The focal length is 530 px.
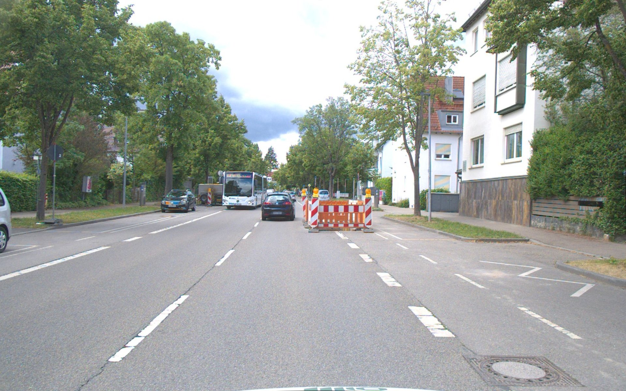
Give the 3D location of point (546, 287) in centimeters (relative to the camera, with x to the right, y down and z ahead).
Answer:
(380, 151, 877)

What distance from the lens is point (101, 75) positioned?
19615 mm

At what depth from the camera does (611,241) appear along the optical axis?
16.1 meters

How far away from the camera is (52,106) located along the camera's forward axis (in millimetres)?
21157

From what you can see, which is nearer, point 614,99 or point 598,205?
point 614,99

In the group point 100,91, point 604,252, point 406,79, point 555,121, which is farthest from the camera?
point 406,79

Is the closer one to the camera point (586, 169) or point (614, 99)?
point (614, 99)

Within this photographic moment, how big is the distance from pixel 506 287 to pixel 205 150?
173 feet

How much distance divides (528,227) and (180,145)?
105 ft

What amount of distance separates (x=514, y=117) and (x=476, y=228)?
6.41 meters

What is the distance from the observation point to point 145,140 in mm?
42418

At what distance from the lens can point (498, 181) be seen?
2574 centimetres

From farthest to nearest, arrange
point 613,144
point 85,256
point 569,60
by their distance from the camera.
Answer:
1. point 613,144
2. point 85,256
3. point 569,60

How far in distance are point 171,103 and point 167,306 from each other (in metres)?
38.6

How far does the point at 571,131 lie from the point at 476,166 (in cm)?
1024

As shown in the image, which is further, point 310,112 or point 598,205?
point 310,112

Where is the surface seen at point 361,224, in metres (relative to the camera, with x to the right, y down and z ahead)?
(1.74, 1.25, 21.04)

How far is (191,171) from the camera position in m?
60.0

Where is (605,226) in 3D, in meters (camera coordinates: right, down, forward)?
(9.15, 1.05, 16.77)

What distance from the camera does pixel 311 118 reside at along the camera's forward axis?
79.0m

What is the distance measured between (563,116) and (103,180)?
35511 mm

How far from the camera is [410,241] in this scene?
55.4 feet

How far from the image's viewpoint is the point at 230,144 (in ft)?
195
